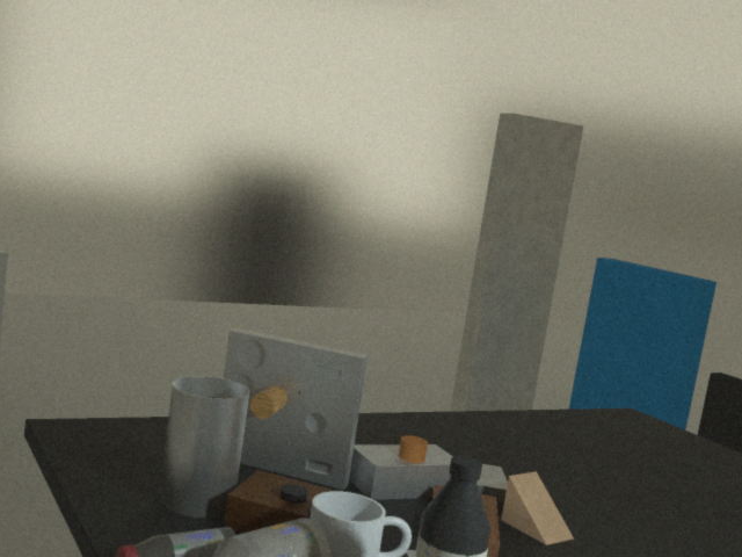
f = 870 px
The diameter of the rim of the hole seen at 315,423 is 3 cm.
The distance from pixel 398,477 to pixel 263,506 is 26 cm.
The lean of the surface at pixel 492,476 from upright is 90°.
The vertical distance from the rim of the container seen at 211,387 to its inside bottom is 15 cm.
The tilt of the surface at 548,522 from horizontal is 39°.
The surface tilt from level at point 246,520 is 90°.
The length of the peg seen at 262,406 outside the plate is 5 cm.
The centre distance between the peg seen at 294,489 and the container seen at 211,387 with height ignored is 13 cm.
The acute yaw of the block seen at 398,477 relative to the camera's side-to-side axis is 27°.
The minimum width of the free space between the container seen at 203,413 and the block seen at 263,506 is 1 cm.
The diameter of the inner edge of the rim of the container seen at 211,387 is 10 cm.
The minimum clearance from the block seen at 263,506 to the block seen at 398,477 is 11 cm.
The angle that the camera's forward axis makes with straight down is 82°.
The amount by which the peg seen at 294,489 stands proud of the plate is 1 cm.
